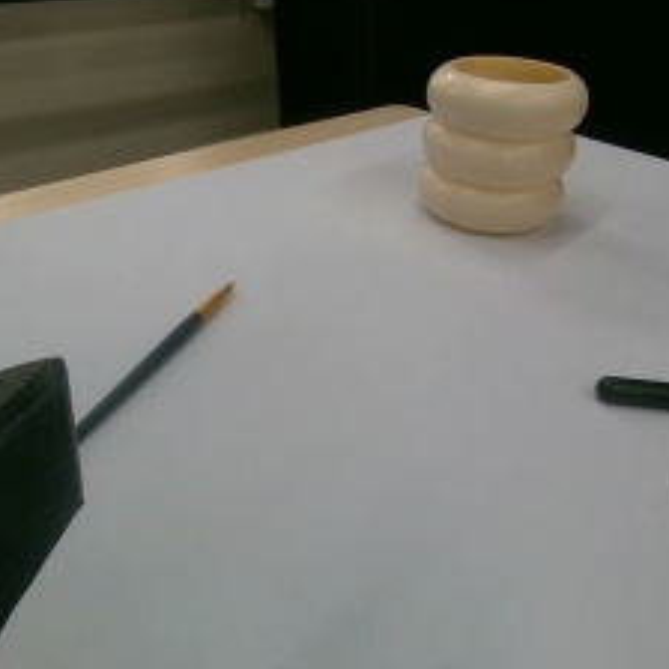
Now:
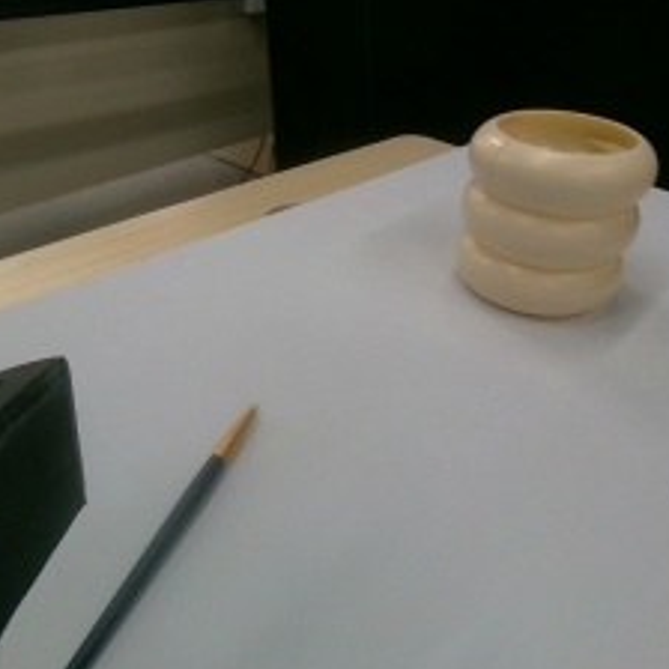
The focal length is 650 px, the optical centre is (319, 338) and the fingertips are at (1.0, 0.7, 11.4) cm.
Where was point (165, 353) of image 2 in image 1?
[157, 251]
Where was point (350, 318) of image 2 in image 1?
[322, 231]
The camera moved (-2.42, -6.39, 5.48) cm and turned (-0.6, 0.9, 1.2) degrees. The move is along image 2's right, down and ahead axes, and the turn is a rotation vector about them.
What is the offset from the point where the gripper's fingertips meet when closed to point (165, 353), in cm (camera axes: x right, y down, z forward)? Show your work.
Same point in image 1: (157, 251)
Lens distortion: small
With the camera's turn undone = (157, 251) rotated by (0.6, -0.9, -1.2) degrees = (144, 247)
Shift in y = 247 − 353 = -106 px
Pixels from centre = 247 − 338 = -91 px
Depth = (focal length × move down − pixels from centre × move ahead) / shift = (650 × (-6.39) − (-91) × 5.48) / (-106) = (-4153.5 − (-498.68)) / (-106) = -3654.82 / (-106) = 34.5 cm
Right of the camera = (x − centre x) × depth / focal length = (165 − 319) × 34.5 / 650 = -8.2 cm
Down from the camera = (y − centre y) × depth / focal length = (353 − 338) × 34.5 / 650 = 0.8 cm
Offset = (right, down, depth) − fingertips = (-8.2, 0.8, 34.5) − (1.0, 0.7, 11.4) = (-9.2, 0.1, 23.1) cm
Between the fingers? no
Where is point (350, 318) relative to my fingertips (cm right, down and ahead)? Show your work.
Same point in image 1: (322, 231)
Lens distortion: small
With the camera's turn undone = (322, 231) rotated by (0.6, -0.9, -1.2) degrees = (309, 224)
Shift in y = 224 − 318 = -94 px
Pixels from centre = 224 − 338 = -114 px
Depth = (focal length × move down − pixels from centre × move ahead) / shift = (650 × (-6.39) − (-114) × 5.48) / (-94) = (-4153.5 − (-624.72)) / (-94) = -3528.78 / (-94) = 37.5 cm
Right of the camera = (x − centre x) × depth / focal length = (350 − 319) × 37.5 / 650 = 1.8 cm
Down from the camera = (y − centre y) × depth / focal length = (318 − 338) × 37.5 / 650 = -1.2 cm
Offset = (right, down, depth) − fingertips = (1.8, -1.2, 37.5) − (1.0, 0.7, 11.4) = (0.8, -1.9, 26.1) cm
Between the fingers? no
